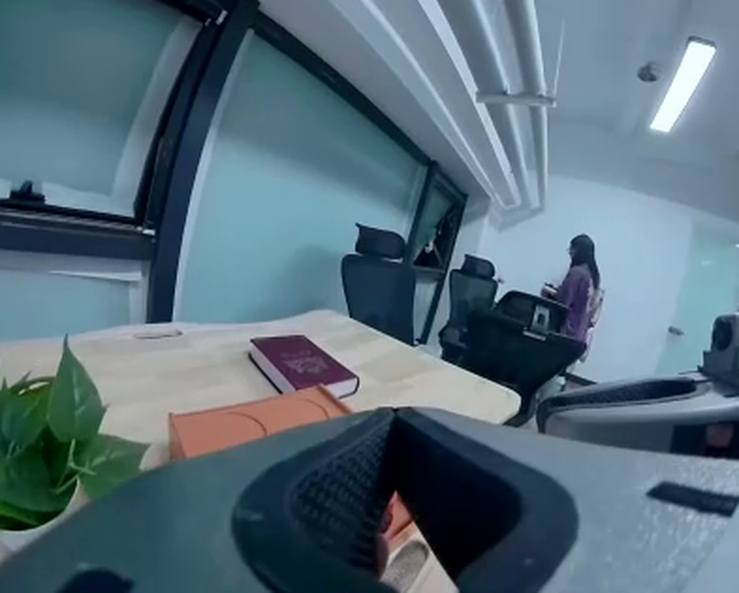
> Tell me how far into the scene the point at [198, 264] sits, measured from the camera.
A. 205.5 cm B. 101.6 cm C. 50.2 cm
B
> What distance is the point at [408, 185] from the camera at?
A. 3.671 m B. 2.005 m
B
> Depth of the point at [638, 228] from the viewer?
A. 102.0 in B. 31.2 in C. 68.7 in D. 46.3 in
A
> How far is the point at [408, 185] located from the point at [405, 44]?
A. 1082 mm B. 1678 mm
A
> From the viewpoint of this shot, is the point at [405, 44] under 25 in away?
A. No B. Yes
A
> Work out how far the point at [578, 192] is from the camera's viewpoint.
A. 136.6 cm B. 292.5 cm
B
